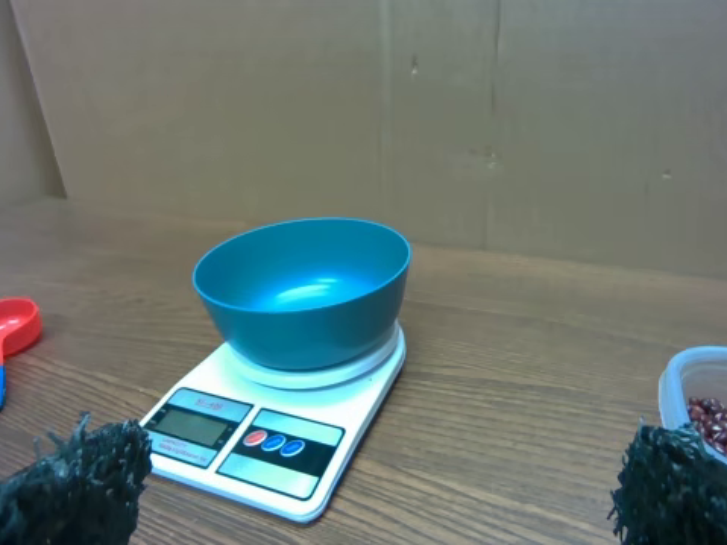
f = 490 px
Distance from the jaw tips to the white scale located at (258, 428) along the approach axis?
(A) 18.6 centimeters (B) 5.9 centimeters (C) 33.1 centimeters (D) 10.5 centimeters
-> A
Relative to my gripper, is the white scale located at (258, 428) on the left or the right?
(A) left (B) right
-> A
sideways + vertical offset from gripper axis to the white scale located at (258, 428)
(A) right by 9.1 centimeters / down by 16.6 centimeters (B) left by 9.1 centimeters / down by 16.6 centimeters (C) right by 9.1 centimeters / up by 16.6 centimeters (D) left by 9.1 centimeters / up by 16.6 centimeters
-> B
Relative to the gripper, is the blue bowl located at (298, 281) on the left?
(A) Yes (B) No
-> A
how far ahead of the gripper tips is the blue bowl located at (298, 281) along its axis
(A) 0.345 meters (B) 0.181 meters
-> A
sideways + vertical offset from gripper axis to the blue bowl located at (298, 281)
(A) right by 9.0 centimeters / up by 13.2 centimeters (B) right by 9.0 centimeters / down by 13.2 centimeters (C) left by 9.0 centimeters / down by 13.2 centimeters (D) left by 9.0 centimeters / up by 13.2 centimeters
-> C
